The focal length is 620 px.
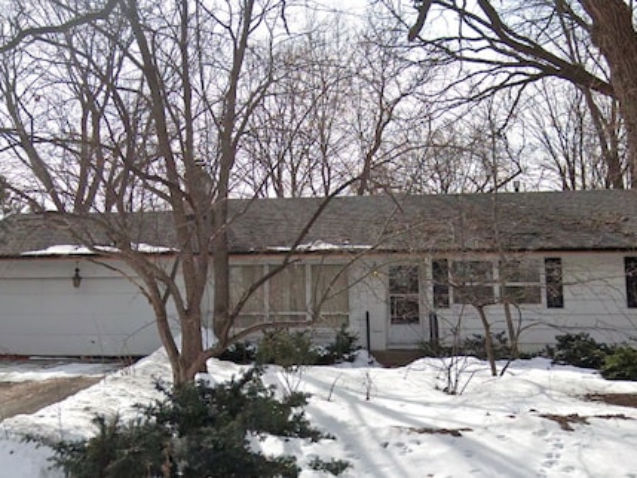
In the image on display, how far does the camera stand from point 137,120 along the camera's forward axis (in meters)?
6.96

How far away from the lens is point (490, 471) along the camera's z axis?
495 centimetres

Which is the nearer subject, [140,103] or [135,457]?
[135,457]

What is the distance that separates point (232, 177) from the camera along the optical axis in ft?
24.0

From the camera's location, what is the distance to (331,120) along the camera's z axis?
28.3 ft

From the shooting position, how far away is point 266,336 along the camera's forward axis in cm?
928

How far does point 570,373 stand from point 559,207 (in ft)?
22.5

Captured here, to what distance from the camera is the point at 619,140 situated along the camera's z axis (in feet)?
61.8

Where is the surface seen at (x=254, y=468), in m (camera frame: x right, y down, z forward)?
(-0.41, 1.47, 4.03)

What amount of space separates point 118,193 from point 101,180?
9.3 inches

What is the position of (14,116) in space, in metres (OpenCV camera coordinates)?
(-3.03, -1.23, 6.42)

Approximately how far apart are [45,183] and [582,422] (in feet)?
18.7

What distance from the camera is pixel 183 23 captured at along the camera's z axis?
6546 millimetres

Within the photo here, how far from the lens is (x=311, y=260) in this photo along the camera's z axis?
14454 mm

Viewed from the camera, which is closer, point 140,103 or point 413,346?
point 140,103

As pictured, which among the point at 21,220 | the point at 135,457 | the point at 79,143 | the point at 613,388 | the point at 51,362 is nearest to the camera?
the point at 135,457

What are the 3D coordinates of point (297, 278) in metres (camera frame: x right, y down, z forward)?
(-0.49, 0.94, 14.90)

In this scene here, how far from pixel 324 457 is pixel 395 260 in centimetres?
349

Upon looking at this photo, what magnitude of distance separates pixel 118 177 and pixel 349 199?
11464mm

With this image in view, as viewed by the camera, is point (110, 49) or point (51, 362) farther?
point (51, 362)

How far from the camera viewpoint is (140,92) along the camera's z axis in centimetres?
633

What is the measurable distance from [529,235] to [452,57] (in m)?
5.09

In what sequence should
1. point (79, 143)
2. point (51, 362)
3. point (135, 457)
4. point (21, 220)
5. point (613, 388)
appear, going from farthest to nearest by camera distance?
1. point (51, 362)
2. point (613, 388)
3. point (21, 220)
4. point (79, 143)
5. point (135, 457)
